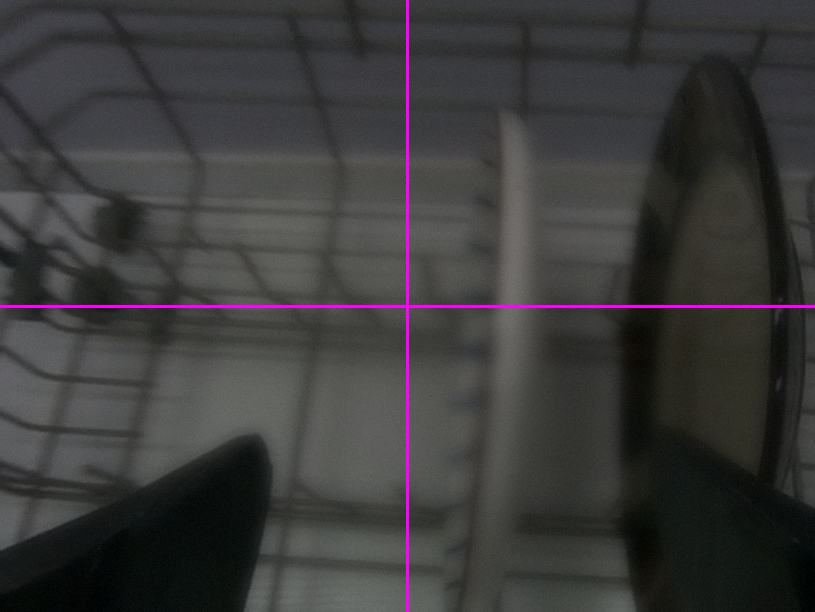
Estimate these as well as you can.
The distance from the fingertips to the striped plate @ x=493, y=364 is 6.4 cm.
